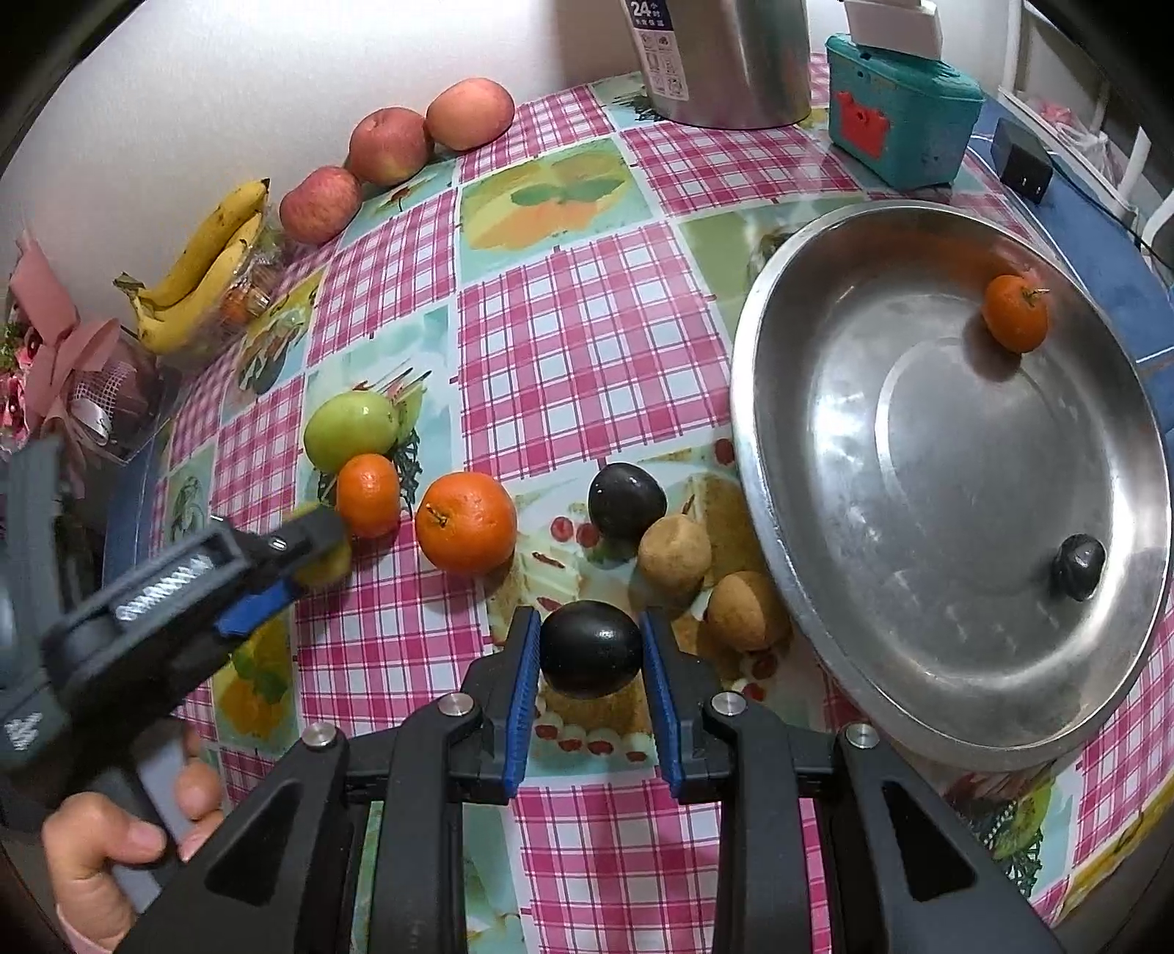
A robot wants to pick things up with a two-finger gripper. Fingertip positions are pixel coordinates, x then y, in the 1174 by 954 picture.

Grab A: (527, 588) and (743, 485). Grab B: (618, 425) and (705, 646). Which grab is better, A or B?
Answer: B

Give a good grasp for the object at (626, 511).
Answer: [[652, 434], [657, 643]]

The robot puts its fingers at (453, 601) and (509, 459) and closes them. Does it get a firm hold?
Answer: Yes

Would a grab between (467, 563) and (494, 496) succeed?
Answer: No

